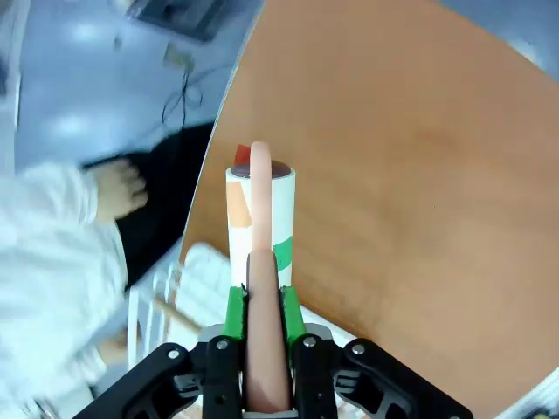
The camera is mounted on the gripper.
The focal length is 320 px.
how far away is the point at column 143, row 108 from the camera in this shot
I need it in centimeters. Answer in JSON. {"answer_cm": 133.0}
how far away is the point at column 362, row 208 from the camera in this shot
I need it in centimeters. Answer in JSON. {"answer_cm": 33.9}
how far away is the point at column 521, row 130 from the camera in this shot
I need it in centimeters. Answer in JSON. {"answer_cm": 23.5}
